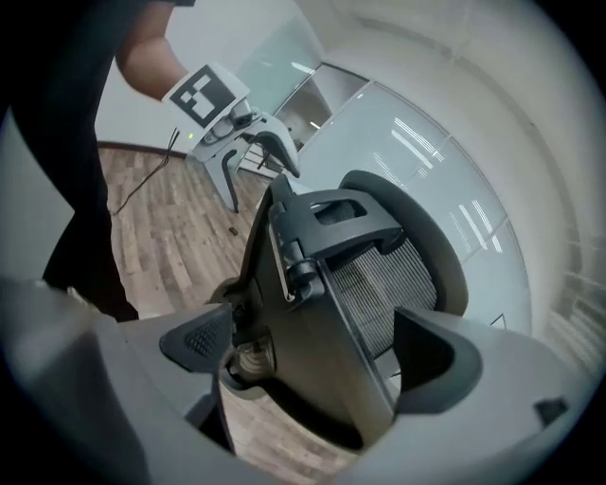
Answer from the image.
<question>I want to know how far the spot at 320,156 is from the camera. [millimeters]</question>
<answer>1566 mm</answer>
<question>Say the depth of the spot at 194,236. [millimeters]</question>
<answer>1084 mm</answer>
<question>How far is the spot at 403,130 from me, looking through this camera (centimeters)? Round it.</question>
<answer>112 cm</answer>
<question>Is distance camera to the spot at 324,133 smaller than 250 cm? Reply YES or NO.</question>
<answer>YES</answer>
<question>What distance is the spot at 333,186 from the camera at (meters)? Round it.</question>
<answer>1.56 m</answer>
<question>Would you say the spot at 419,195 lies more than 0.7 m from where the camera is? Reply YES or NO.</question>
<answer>YES</answer>
